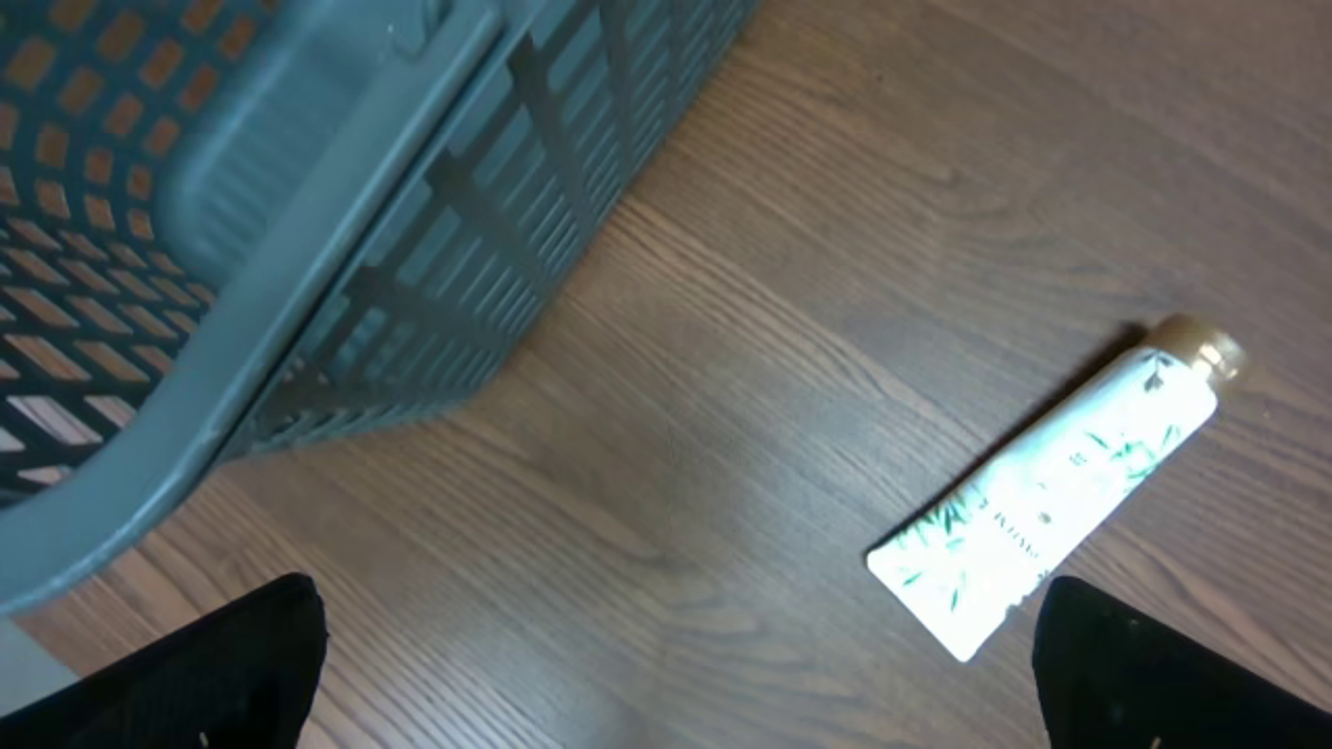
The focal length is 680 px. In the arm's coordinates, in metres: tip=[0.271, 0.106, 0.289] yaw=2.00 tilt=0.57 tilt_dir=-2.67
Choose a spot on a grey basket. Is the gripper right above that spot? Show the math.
Grey basket: at (306, 219)
Going straight down, the gripper lands at: (682, 496)
Gap right in the picture ≈ -0.075 m
Gap up in the picture ≈ 0.071 m
Picture right, in the arm's axes = (cos(yaw), sin(yaw)) = (cos(2.00), sin(2.00)) = (-0.416, 0.909)
Picture up, in the arm's axes = (-sin(yaw), cos(yaw)) = (-0.909, -0.416)
Move = gap right * picture right + gap up * picture up = -0.075 * (-0.416, 0.909) + 0.071 * (-0.909, -0.416) = (-0.033, -0.098) m
Target = tip + move = (0.271, 0.106) + (-0.033, -0.098) = (0.238, 0.008) m
Distance to move = sqrt((-0.033)^2 + (-0.098)^2) = 0.103 m
Lined up (within 0.02 m)? 0.103 >= 0.02, so no
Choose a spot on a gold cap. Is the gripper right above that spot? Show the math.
Gold cap: at (1191, 340)
Going straight down, the gripper lands at: (682, 496)
Gap right in the picture ≈ 0.263 m
Gap up in the picture ≈ 0.084 m
Picture right, in the arm's axes = (cos(yaw), sin(yaw)) = (cos(2.00), sin(2.00)) = (-0.416, 0.909)
Picture up, in the arm's axes = (-sin(yaw), cos(yaw)) = (-0.909, -0.416)
Move = gap right * picture right + gap up * picture up = 0.263 * (-0.416, 0.909) + 0.084 * (-0.909, -0.416) = (-0.186, 0.204) m
Target = tip + move = (0.271, 0.106) + (-0.186, 0.204) = (0.085, 0.310) m
Distance to move = sqrt((-0.186)^2 + 0.204^2) = 0.276 m
Lined up (within 0.02 m)? 0.276 >= 0.02, so no
